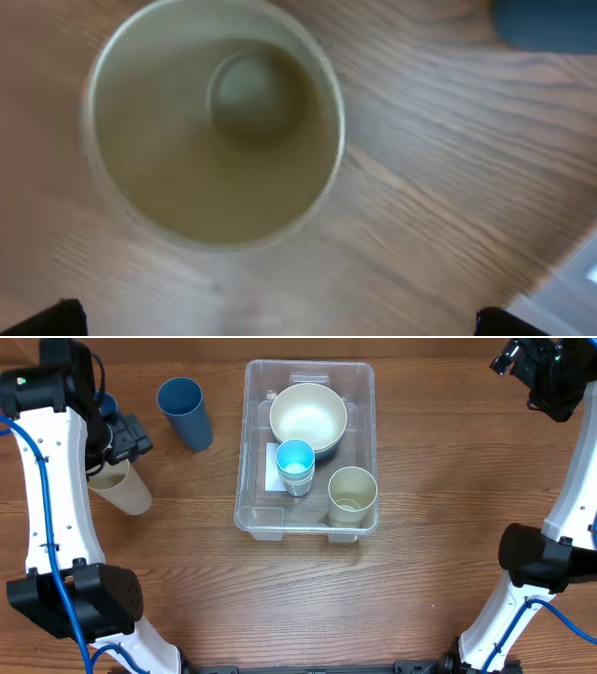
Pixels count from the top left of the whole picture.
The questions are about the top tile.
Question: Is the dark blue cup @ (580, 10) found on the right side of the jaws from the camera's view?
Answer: Yes

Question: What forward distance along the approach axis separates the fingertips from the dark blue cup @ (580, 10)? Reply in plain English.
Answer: The forward distance from the fingertips along the gripper's pointing direction to the dark blue cup @ (580, 10) is 127 mm.

